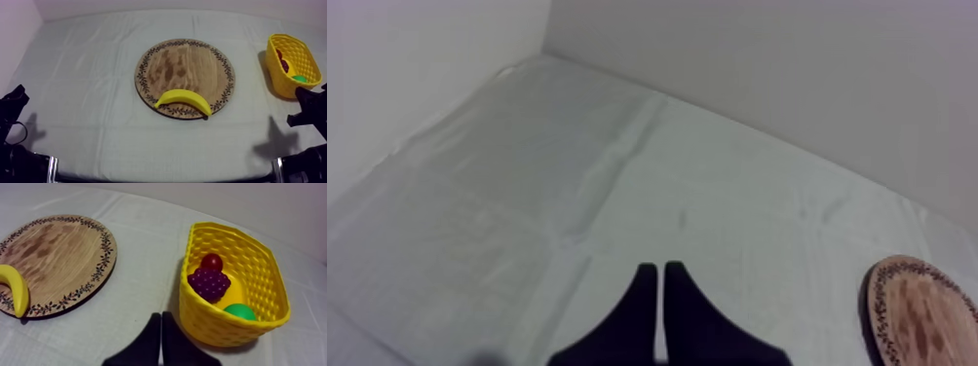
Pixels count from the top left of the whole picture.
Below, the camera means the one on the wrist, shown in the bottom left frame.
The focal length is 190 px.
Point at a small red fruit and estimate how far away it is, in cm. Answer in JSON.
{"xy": [212, 261], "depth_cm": 37.2}
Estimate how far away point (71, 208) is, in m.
0.47
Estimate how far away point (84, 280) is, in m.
0.30
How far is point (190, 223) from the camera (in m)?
0.53
